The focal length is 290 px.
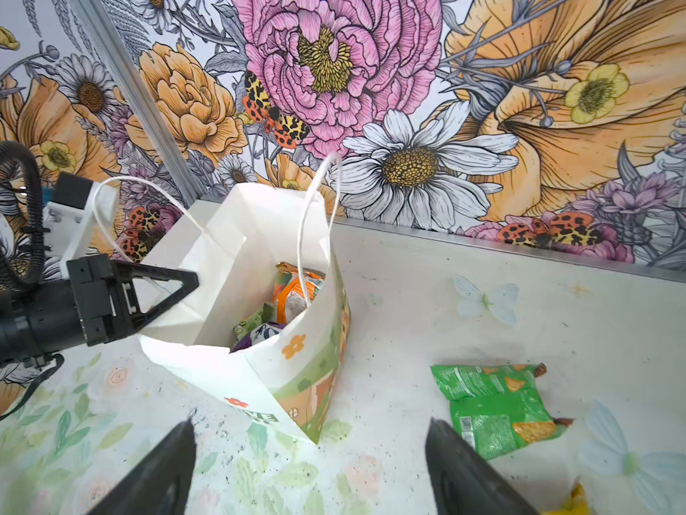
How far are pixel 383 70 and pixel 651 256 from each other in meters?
0.537

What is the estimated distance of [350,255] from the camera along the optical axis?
621mm

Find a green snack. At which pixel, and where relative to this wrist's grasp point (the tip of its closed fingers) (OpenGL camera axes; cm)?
(494, 410), offset (19.8, -12.2, -28.1)

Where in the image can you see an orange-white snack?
(298,290)

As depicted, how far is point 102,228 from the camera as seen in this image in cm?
24.3

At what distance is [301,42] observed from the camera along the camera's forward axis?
1.601 ft

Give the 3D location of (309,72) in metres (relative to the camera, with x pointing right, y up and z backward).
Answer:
(-0.061, 0.302, -0.516)

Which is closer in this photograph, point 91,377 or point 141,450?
point 141,450

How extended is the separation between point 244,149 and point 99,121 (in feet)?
1.043

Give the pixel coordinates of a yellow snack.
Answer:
(575, 503)

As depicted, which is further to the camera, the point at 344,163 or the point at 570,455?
the point at 344,163

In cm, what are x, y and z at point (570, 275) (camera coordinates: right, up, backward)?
(38.8, -3.0, -54.6)

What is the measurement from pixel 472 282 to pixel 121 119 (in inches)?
32.97

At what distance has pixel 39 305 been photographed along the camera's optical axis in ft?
0.648

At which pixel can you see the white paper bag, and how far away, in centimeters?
(263, 379), 24.2 centimeters

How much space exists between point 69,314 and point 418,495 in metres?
0.421

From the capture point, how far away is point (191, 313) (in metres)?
0.290

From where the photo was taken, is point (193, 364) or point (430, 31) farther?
point (430, 31)

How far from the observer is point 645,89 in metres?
0.407

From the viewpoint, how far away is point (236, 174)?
2.492 ft

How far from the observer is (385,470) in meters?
0.378
